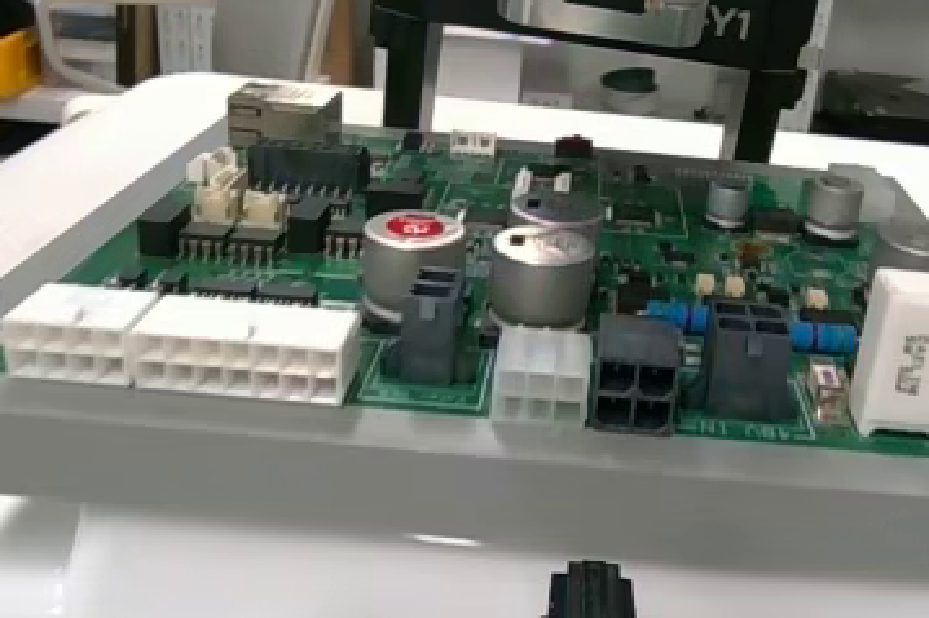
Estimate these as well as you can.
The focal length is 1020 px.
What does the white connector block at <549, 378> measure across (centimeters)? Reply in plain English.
Edge to edge, the white connector block at <549, 378> spans 1.4 cm.
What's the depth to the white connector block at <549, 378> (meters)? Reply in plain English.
Relative to the camera, the white connector block at <549, 378> sits at a depth of 0.154 m.
